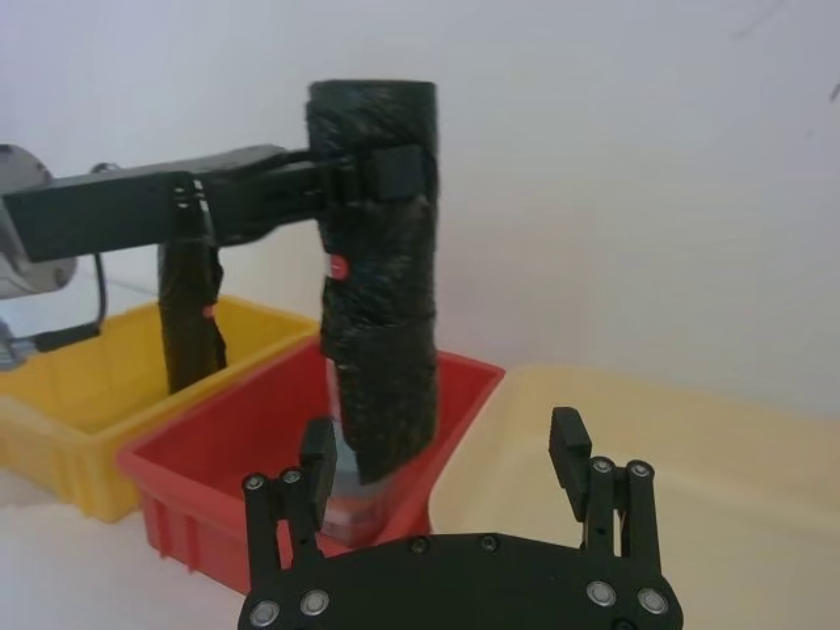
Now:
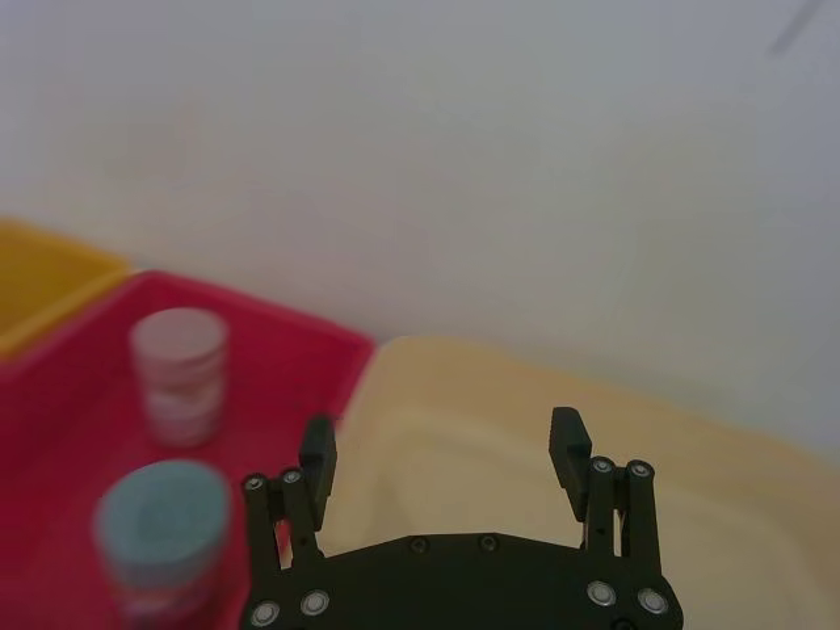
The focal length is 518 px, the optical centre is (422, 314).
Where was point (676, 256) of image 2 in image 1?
[779, 286]
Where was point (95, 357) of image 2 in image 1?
[297, 383]
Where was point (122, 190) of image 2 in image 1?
[313, 284]
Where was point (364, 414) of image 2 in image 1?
[497, 424]
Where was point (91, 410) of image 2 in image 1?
[291, 425]
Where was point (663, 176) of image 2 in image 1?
[747, 216]
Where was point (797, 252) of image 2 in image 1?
out of view
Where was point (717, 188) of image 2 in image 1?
[803, 219]
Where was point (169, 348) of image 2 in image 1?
hidden
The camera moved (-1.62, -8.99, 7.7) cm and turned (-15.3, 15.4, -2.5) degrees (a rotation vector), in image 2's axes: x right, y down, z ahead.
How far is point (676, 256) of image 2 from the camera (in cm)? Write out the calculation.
Same point in image 1: (779, 286)
Lens distortion: small
Without the rotation = (779, 286) rotated by (15.3, -15.4, 2.5) degrees = (616, 166)
Shift in y = 166 - 256 = -90 px
Pixels from centre = 166 - 314 = -148 px
Depth = (focal length * move down - pixels from centre * move ahead) / shift = (518 * (-8.99) - (-148) * 7.7) / (-90) = (-4656.82 - (-1139.6)) / (-90) = -3517.22 / (-90) = 39.1 cm
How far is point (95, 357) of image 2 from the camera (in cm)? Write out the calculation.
Same point in image 1: (297, 383)
Lens distortion: small
Without the rotation = (297, 383) rotated by (15.3, -15.4, 2.5) degrees = (134, 233)
Shift in y = 233 - 357 = -124 px
Pixels from centre = 233 - 314 = -81 px
Depth = (focal length * move down - pixels from centre * move ahead) / shift = (518 * (-8.99) - (-81) * 7.7) / (-124) = (-4656.82 - (-623.7)) / (-124) = -4033.12 / (-124) = 32.5 cm
